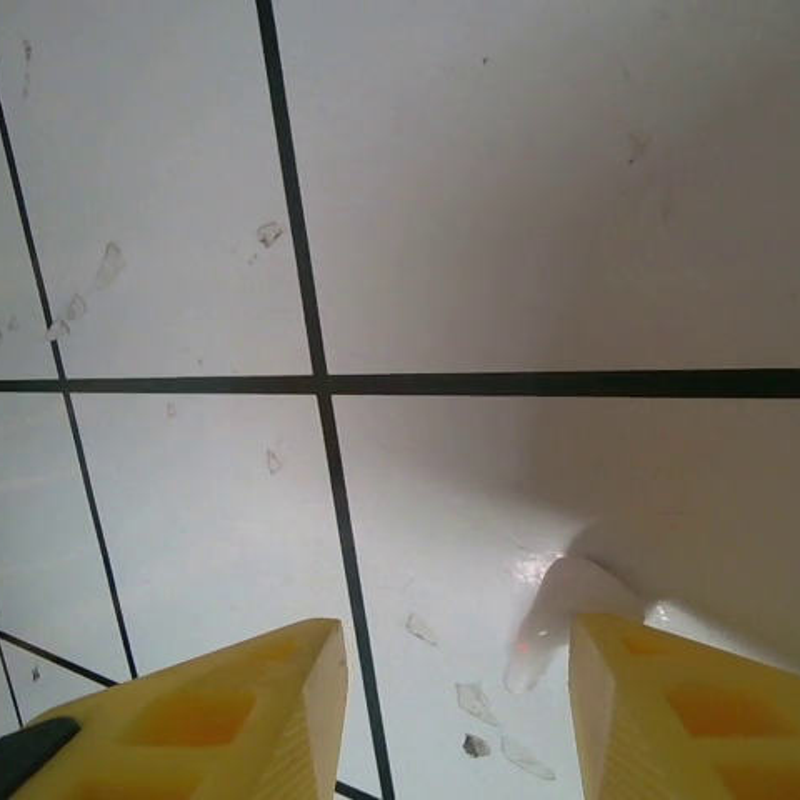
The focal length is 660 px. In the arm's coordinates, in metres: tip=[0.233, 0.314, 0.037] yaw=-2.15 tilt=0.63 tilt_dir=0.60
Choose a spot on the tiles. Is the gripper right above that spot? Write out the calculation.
Tiles: pixel (577, 200)
Spot straight below the gripper: (536, 577)
Error right in the image ≈ 0.006 m
Error up in the image ≈ 0.062 m
Image right, in the arm's axes = (cos(yaw), sin(yaw)) = (cos(-2.15), sin(-2.15)) = (-0.547, -0.837)
Image up, in the arm's axes = (-sin(yaw), cos(yaw)) = (0.837, -0.547)
Move = error right × image right + error up × image up = 0.006 × (-0.547, -0.837) + 0.062 × (0.837, -0.547) = (0.049, -0.039) m
Goal = tip + move = (0.233, 0.314) + (0.049, -0.039) = (0.282, 0.275) m
Distance to move = √(0.049² + (-0.039)²) = 0.063 m
Lined up (within 0.02 m)? 0.063 ≥ 0.02, so no
